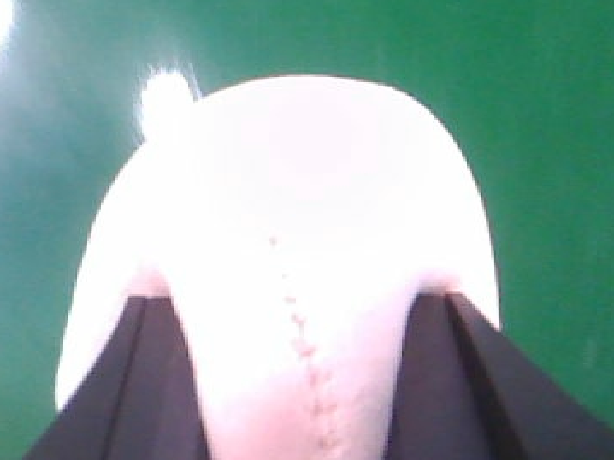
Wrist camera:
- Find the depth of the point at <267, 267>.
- 10.0 cm
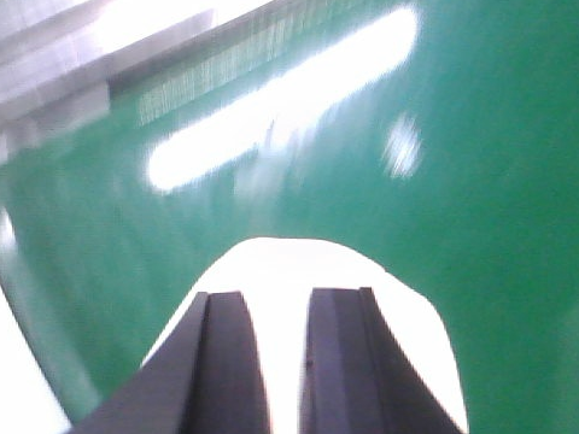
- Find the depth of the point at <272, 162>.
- 29.5 cm
